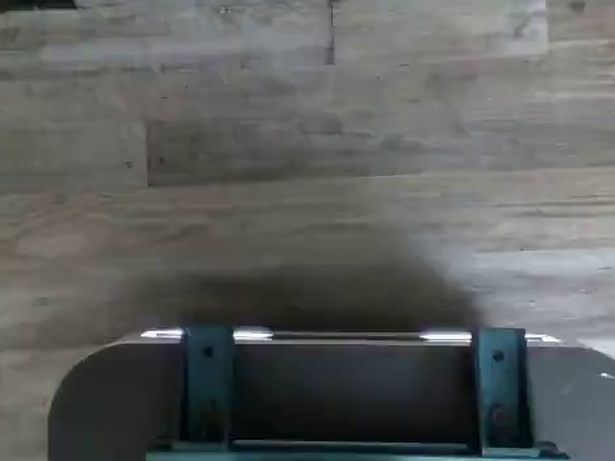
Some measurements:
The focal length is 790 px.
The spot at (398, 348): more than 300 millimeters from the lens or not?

Yes

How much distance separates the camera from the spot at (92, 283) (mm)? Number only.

990

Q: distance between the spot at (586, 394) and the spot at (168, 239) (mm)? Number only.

533

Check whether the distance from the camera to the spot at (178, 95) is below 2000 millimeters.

Yes

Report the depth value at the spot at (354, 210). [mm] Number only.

984

